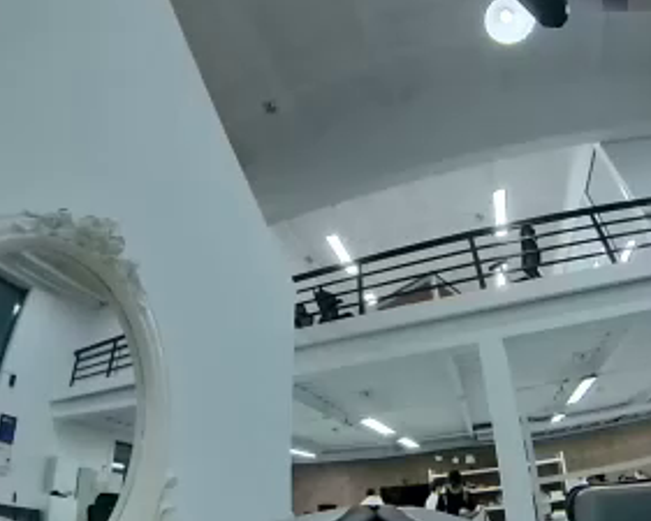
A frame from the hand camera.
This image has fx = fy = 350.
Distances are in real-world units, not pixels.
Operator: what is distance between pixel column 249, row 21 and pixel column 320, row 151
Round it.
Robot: ~1.9 m
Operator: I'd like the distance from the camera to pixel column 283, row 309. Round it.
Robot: ~1.4 m
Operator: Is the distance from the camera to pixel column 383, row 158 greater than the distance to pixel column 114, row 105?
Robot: Yes
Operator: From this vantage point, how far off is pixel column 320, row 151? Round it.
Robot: ~4.9 m
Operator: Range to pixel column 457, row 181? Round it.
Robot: ~4.7 m
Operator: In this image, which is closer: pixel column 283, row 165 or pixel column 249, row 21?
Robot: Pixel column 249, row 21
